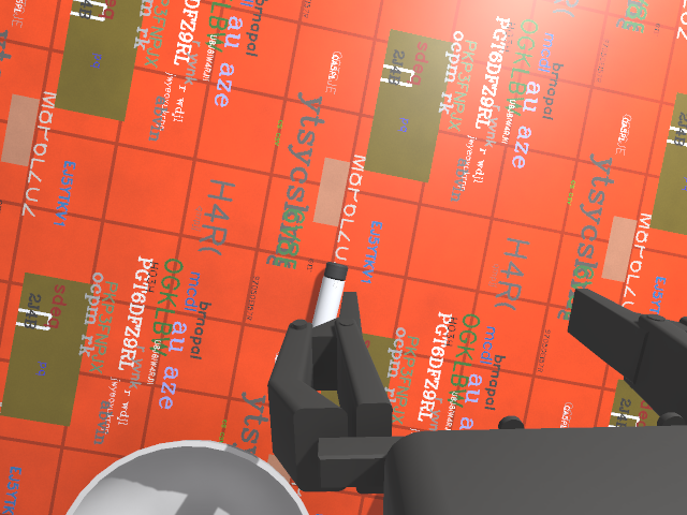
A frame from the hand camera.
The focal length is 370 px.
**Question:** What depth would a depth sensor at the camera report for the marker at [330, 293] (centimeters)?
**Answer:** Estimated at 21.5 cm.

**Question:** Need depth of the spot at [647, 271] from the camera. I need it in centimeters.
**Answer:** Roughly 23.7 cm from the viewpoint.

**Question:** Find the distance between the spot at [184, 117] and the camera. I need it in centimeters.
**Answer:** 22.2 cm from the camera.

**Question:** What's the depth of the spot at [84, 145] in this frame (centimeters)?
**Answer:** Estimated at 22.0 cm.

**Question:** Say the depth of the spot at [642, 401]. I need it in centimeters.
**Answer:** About 23.9 cm from the camera.

**Question:** How much distance separates the camera from the spot at [374, 45] (centimeters)?
**Answer:** Depth: 22.6 cm.

**Question:** Say how far the spot at [128, 86] is from the marker at [330, 293]. I need it in centimeters.
**Answer:** I get 17.2 cm.

**Question:** what depth is the spot at [189, 318] at
I need it in centimeters.
**Answer:** Roughly 22.5 cm from the viewpoint.

